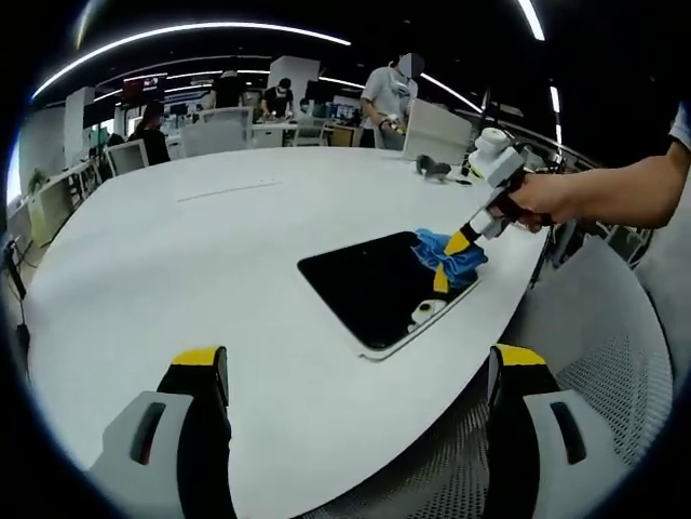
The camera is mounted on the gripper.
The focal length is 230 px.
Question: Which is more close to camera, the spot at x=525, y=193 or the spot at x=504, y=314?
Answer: spot at x=525, y=193

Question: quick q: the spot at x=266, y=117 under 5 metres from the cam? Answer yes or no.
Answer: yes

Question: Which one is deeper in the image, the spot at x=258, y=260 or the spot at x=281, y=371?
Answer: spot at x=258, y=260

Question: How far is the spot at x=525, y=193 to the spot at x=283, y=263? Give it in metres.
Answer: 0.348

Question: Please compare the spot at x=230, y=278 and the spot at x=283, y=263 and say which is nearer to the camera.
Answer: spot at x=230, y=278

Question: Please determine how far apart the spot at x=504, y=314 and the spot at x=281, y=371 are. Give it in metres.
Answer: 0.301

